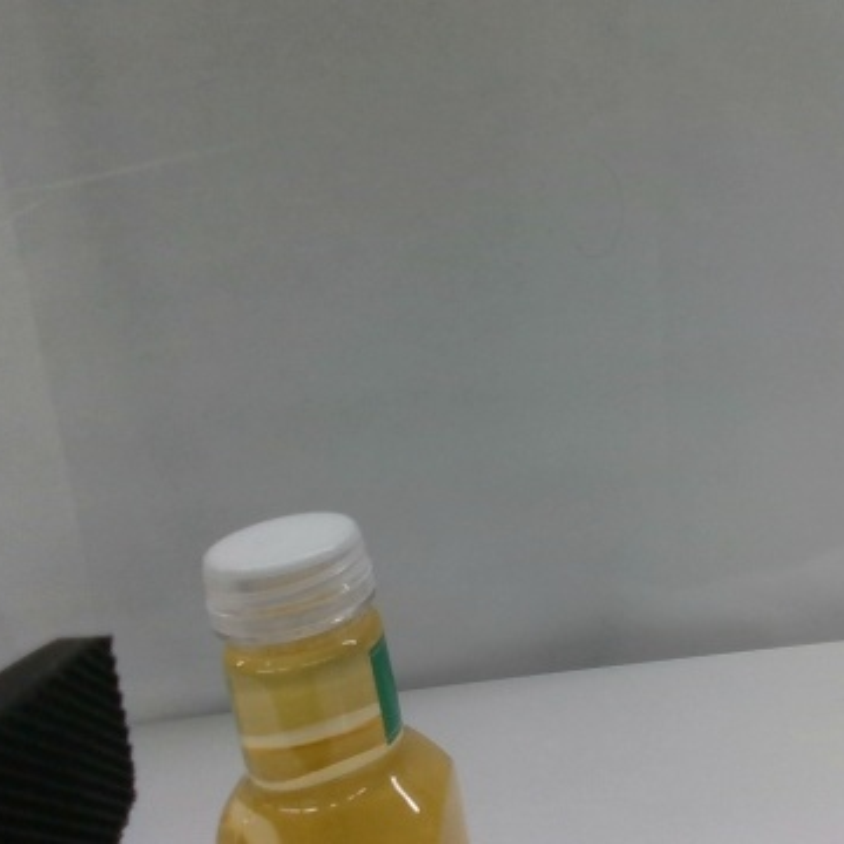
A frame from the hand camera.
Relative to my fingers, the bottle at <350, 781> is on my left.
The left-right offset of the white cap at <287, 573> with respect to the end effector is 6.0 cm left.
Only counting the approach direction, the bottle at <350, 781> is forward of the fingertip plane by 10.3 cm.
